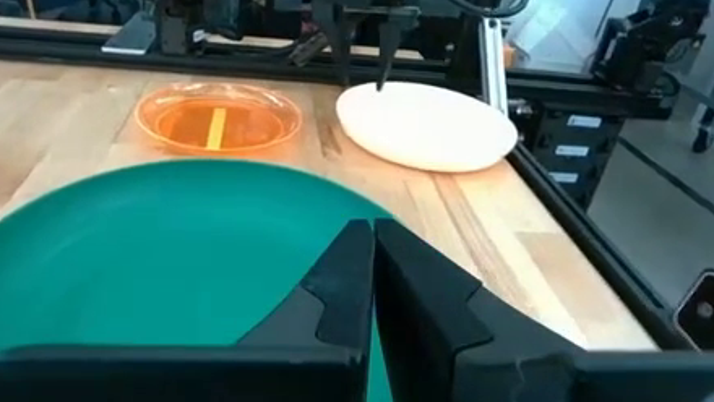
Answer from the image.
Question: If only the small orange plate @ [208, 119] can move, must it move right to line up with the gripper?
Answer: Yes

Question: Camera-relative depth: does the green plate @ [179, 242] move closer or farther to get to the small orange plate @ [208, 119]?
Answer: Farther

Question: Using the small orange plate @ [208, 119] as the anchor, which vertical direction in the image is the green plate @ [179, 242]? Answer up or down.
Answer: Down

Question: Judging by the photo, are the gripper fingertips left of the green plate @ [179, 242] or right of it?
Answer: Right

